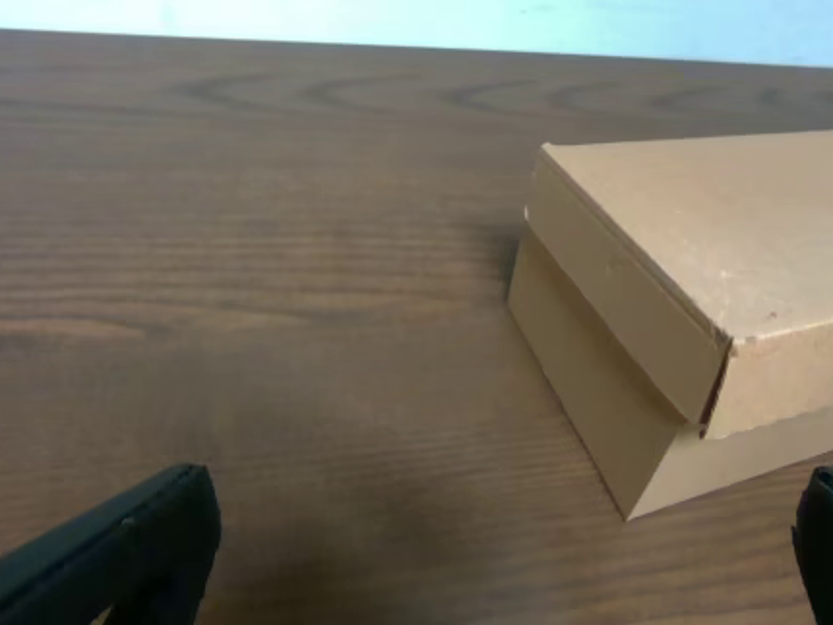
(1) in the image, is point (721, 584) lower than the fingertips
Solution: yes
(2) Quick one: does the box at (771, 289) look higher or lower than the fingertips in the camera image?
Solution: higher
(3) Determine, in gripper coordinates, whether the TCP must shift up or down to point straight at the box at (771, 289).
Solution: down
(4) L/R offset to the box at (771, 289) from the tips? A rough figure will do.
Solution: 89 millimeters right
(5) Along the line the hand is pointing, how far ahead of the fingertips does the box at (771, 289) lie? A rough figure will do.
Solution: 114 millimeters
